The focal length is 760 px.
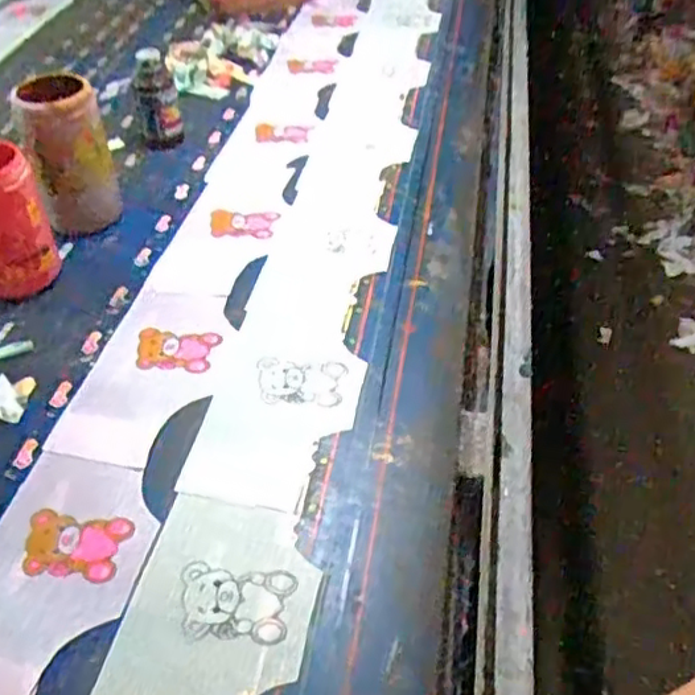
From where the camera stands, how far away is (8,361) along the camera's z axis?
748 mm

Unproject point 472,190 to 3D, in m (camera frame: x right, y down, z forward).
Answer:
(0.176, -0.222, 1.110)

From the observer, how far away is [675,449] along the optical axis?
1.879 meters

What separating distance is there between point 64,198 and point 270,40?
0.546m

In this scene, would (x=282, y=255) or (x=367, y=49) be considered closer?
(x=282, y=255)

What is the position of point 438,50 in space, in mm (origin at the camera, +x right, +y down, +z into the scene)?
(142, -471, 1248)

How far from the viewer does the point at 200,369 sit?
0.736 meters

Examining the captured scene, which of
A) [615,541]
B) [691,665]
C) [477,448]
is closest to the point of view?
[477,448]

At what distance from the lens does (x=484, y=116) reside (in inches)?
44.97

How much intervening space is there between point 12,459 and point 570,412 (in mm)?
1695

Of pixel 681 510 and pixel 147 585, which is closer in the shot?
pixel 147 585

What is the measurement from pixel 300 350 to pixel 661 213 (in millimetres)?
2091

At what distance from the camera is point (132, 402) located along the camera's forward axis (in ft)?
2.284

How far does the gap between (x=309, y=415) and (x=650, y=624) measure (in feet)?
3.964

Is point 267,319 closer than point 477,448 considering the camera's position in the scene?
No

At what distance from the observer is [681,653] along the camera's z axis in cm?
155.3

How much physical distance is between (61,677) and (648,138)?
2338mm

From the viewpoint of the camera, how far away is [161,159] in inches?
39.55

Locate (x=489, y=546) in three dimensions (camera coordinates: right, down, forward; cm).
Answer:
(11.3, 15.9, 60.6)

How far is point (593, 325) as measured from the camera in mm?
2320

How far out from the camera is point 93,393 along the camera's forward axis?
70.2 centimetres

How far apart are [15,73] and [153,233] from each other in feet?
1.981

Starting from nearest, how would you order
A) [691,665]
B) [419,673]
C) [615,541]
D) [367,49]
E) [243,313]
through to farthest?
[419,673], [243,313], [367,49], [691,665], [615,541]
